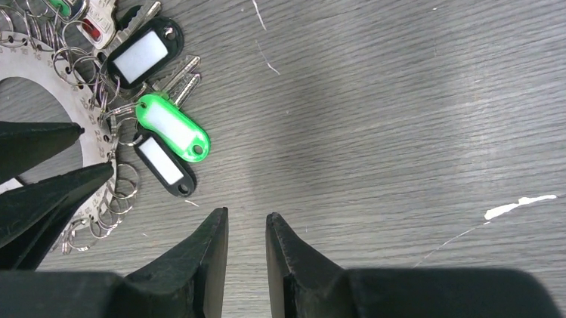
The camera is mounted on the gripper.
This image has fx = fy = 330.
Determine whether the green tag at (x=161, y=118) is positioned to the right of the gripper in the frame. no
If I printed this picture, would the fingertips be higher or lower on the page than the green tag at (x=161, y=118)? lower
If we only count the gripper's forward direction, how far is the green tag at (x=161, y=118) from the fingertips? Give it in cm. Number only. 6.1
